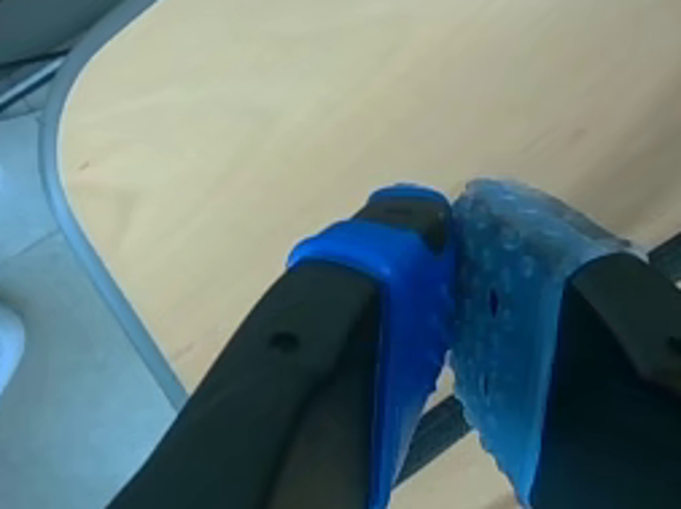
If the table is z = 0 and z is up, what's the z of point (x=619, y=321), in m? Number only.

0.279

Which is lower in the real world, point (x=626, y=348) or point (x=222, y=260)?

point (x=222, y=260)

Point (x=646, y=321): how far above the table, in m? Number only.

0.279

